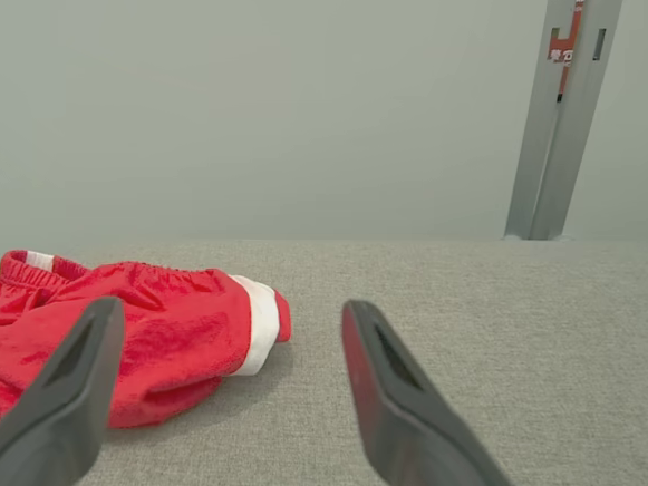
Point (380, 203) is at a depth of 77.5 cm.
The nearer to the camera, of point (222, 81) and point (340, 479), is point (340, 479).
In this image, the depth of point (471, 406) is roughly 28.7 cm.
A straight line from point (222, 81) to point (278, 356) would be 48.2 cm long.
